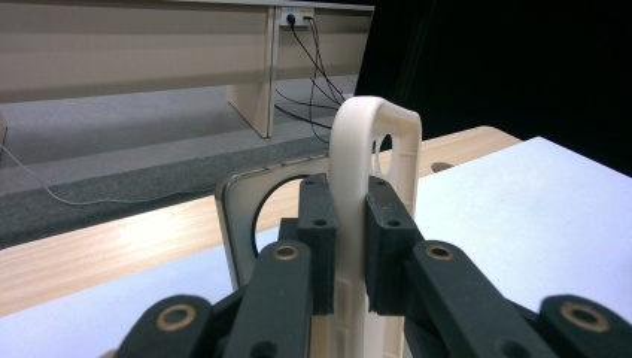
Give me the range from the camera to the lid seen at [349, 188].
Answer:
Maybe 91 mm.
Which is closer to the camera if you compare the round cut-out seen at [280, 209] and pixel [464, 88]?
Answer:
Pretty sure it's the round cut-out seen at [280, 209].
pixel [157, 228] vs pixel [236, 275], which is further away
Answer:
Pixel [157, 228] is more distant.
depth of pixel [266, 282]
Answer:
61 mm, roughly.
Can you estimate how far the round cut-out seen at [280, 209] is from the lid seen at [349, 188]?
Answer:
Somewhere around 287 mm.
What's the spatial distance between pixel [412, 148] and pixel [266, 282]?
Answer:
135 mm
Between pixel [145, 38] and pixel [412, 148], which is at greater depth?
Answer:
Pixel [145, 38] is the more distant one.
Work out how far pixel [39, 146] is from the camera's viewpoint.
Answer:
The camera is 1529 mm from pixel [39, 146].
